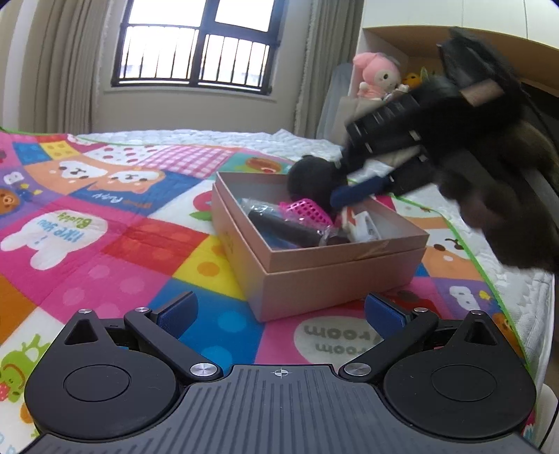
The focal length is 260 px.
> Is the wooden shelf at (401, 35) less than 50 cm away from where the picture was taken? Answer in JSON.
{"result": false}
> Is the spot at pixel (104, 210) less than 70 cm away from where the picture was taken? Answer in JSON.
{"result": true}
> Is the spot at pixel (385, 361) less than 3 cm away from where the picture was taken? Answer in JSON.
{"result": false}
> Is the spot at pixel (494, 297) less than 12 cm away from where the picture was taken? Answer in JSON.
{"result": false}
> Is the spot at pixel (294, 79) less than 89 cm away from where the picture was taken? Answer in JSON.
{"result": false}
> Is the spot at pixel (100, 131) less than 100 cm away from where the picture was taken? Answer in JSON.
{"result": false}
